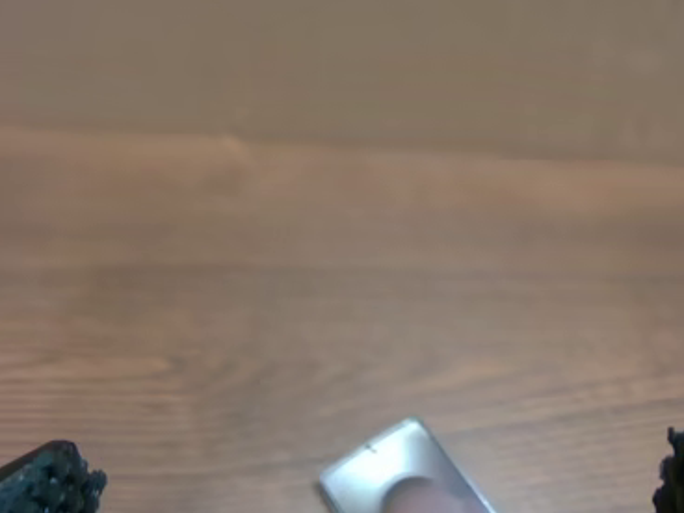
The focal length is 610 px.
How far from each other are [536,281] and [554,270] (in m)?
0.024

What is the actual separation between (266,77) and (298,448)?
33.6 centimetres

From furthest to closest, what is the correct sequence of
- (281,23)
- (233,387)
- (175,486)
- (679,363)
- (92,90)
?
(92,90) → (281,23) → (679,363) → (233,387) → (175,486)

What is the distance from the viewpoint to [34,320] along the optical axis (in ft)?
1.448

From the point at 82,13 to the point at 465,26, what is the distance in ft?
1.062

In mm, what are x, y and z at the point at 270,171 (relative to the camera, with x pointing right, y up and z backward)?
(-65, 78, -566)

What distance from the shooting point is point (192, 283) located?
474mm

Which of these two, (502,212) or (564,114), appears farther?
(564,114)

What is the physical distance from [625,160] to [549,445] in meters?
0.356

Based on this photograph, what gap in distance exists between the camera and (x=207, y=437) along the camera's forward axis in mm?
390

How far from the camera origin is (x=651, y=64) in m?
0.546

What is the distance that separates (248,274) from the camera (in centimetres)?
48.3

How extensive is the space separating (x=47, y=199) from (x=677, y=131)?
60.4 centimetres

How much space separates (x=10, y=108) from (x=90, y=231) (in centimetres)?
17.7

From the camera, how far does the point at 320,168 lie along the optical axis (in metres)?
0.576

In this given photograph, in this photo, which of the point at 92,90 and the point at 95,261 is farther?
the point at 92,90

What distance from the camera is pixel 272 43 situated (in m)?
0.533

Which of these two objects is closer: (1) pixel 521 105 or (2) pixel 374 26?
(2) pixel 374 26

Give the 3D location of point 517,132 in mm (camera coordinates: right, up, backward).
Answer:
(179, 126, -603)

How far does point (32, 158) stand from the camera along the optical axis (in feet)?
1.829

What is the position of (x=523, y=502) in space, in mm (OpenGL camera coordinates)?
(114, -154, -371)

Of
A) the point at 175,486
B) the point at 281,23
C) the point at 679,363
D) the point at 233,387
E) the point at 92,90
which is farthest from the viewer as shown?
the point at 92,90

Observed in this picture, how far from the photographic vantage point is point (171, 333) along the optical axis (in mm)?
441
